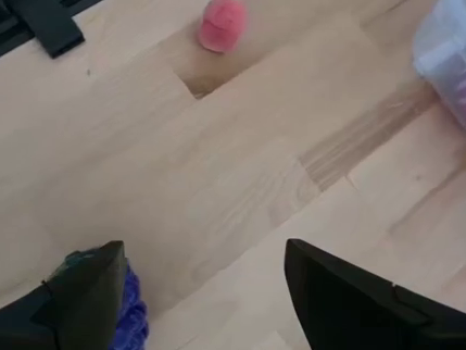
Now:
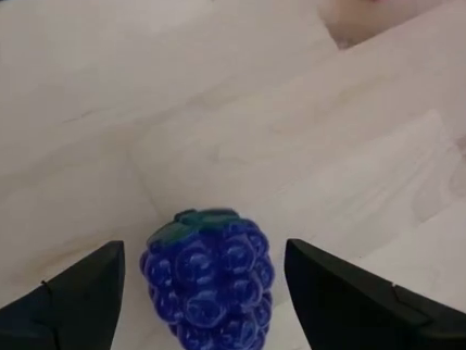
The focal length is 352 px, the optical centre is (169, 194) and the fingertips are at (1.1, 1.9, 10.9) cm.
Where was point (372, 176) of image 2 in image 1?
[234, 196]
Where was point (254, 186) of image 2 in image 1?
[140, 219]
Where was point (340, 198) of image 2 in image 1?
[211, 217]
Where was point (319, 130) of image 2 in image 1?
[187, 166]
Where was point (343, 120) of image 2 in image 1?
[206, 154]
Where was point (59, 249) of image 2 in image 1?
out of view
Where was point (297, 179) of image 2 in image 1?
[174, 208]
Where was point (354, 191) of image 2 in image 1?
[222, 210]
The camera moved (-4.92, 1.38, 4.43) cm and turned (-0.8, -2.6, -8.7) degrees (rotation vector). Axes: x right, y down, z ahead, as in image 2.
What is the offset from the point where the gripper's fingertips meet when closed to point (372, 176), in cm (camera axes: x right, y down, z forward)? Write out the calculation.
In image 1: (234, 196)
Lens distortion: small
With the camera's turn undone = (234, 196) rotated by (0.8, 2.6, 8.7) degrees = (250, 202)
Disparity in x = 250 − 372 = -122 px
Pixels from centre = 250 − 169 = 81 px
Depth = (focal length × move right − pixels from centre × move ahead) ÷ disparity = (352 × (-4.92) − 81 × 4.43) ÷ (-122) = (-1731.84 − 358.83) ÷ (-122) = -2090.67 ÷ (-122) = 17.1 cm
Right of the camera = (x − centre x) × depth ÷ focal length = (372 − 169) × 17.1 ÷ 352 = 9.9 cm
Down from the camera = (y − centre y) × depth ÷ focal length = (176 − 194) × 17.1 ÷ 352 = -0.9 cm
Offset = (right, down, depth) − fingertips = (9.9, -0.9, 17.1) − (1.1, 1.9, 10.9) = (8.8, -2.8, 6.2) cm
Between the fingers? no
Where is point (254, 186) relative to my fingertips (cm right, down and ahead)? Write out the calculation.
In image 1: (140, 219)
Lens distortion: small
With the camera's turn undone = (140, 219) rotated by (0.8, 2.6, 8.7) degrees = (153, 211)
Disparity in x = 153 − 254 = -101 px
Pixels from centre = 153 − 169 = -16 px
Depth = (focal length × move right − pixels from centre × move ahead) ÷ disparity = (352 × (-4.92) − (-16) × 4.43) ÷ (-101) = (-1731.84 − (-70.88)) ÷ (-101) = -1660.96 ÷ (-101) = 16.4 cm
Right of the camera = (x − centre x) × depth ÷ focal length = (254 − 169) × 16.4 ÷ 352 = 4.0 cm
Down from the camera = (y − centre y) × depth ÷ focal length = (186 − 194) × 16.4 ÷ 352 = -0.4 cm
Offset = (right, down, depth) − fingertips = (4.0, -0.4, 16.4) − (1.1, 1.9, 10.9) = (2.9, -2.3, 5.5) cm
Between the fingers? no
